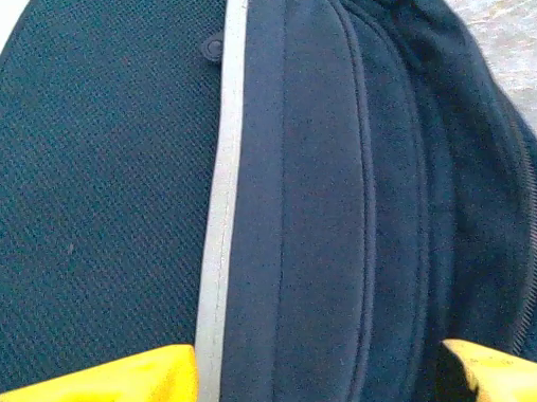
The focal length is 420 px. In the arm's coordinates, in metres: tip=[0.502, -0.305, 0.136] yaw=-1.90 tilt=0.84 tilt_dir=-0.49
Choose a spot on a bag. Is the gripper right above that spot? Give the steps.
Bag: pixel (303, 128)
Where the gripper would land: (290, 366)
Gap right in the picture ≈ 0.003 m
Gap up in the picture ≈ 0.087 m
Picture right, in the arm's axes = (cos(yaw), sin(yaw)) = (cos(-1.90), sin(-1.90)) = (-0.323, -0.946)
Picture up, in the arm's axes = (-sin(yaw), cos(yaw)) = (0.946, -0.323)
Move = gap right * picture right + gap up * picture up = 0.003 * (-0.323, -0.946) + 0.087 * (0.946, -0.323) = (0.081, -0.031) m
Target = tip + move = (0.502, -0.305) + (0.081, -0.031) = (0.583, -0.336) m
Length of the move = sqrt(0.081^2 + (-0.031)^2) = 0.087 m
Lined up (within 0.02 m)? 0.087 >= 0.02, so no
